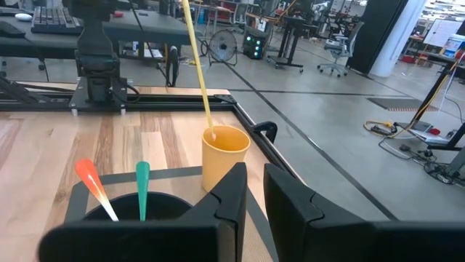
Q: In this image, is the yellow cup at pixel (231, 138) less than 9.6 inches from the tips of the fingers?
A: no
Q: Check the distance from my fingertips to the orange-handled utensil at pixel (86, 170). No need to be exact.
A: The fingertips are 10 inches from the orange-handled utensil at pixel (86, 170).
Q: Say whether the arm needs to shift left or right to align with the green-handled utensil at pixel (142, 167).
A: I'm going with left.
Q: Give me the depth of the green-handled utensil at pixel (142, 167). No need to be exact.
A: Approximately 12 inches.
